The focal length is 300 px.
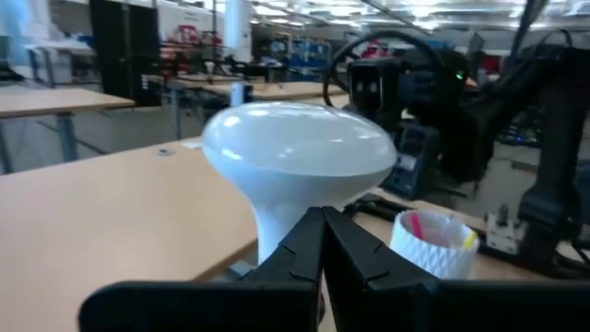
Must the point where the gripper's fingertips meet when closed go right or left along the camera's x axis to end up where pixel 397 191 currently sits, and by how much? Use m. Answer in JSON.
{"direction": "right", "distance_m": 0.065}

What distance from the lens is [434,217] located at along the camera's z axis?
491 millimetres

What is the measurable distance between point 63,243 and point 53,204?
19.4cm

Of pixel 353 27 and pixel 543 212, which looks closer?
pixel 543 212

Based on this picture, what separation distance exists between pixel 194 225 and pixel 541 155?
0.678 metres

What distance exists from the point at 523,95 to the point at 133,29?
12.221 feet

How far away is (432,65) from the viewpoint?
26.4 centimetres

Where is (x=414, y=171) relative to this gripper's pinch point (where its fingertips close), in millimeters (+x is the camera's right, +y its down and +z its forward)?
(71, -17, 96)

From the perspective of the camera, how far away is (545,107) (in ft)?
1.486

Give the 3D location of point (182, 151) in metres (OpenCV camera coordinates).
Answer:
(-0.433, -0.063, 1.124)

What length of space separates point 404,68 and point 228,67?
3.559 m

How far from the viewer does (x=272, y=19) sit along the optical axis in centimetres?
501.6

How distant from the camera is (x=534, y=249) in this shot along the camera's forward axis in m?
0.560

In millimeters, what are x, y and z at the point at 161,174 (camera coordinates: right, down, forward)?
(-413, 19, 910)

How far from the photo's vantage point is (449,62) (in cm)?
26.8

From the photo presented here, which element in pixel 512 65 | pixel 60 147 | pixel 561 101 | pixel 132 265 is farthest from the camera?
pixel 60 147

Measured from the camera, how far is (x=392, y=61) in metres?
0.245

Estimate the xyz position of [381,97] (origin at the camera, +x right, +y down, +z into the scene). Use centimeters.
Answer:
(7.1, -6.0, 25.2)

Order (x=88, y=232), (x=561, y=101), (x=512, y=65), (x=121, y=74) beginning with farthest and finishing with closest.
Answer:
1. (x=121, y=74)
2. (x=88, y=232)
3. (x=561, y=101)
4. (x=512, y=65)

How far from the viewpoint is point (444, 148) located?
320 millimetres

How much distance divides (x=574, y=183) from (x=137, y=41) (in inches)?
147.28

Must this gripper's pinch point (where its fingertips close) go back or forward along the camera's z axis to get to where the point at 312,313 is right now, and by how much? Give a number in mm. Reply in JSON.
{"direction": "back", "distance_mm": 73}

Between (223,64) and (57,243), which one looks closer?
(57,243)

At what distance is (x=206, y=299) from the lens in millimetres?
35

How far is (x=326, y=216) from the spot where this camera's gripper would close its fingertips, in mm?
16

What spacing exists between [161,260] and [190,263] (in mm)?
52

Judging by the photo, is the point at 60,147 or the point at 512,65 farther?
the point at 60,147
